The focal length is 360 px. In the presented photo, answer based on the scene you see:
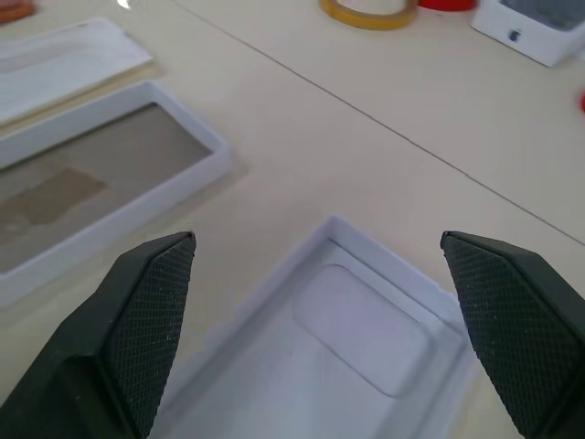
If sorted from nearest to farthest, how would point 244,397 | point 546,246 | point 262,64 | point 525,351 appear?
1. point 525,351
2. point 244,397
3. point 546,246
4. point 262,64

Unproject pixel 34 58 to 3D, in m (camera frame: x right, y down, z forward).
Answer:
(-0.219, -0.139, 0.308)

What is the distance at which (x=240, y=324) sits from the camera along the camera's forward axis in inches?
7.29

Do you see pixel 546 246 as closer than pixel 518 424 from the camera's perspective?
No

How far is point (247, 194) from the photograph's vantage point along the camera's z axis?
0.237m

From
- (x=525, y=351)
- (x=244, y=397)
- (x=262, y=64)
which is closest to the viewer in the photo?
(x=525, y=351)

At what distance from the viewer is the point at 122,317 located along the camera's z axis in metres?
0.062

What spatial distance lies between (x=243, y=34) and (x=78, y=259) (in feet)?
0.875

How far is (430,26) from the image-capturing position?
39.1 centimetres

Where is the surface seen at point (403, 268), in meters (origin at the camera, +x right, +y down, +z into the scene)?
(0.062, 0.027, 0.195)

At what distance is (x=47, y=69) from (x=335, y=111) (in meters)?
0.244

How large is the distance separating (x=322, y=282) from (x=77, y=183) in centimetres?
16.9

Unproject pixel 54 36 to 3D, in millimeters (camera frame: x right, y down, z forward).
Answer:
(-217, -171, 332)

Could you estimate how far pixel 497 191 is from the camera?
25.4cm

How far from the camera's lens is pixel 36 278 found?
19.0 centimetres

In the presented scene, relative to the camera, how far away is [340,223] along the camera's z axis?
219mm

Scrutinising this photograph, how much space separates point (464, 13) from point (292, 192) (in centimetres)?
35.1

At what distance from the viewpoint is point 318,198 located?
0.783 ft

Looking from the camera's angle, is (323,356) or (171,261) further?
(323,356)

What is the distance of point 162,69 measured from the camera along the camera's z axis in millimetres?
310

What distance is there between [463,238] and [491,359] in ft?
0.095

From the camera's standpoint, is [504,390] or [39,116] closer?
[504,390]

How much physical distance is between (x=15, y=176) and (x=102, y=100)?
0.078m
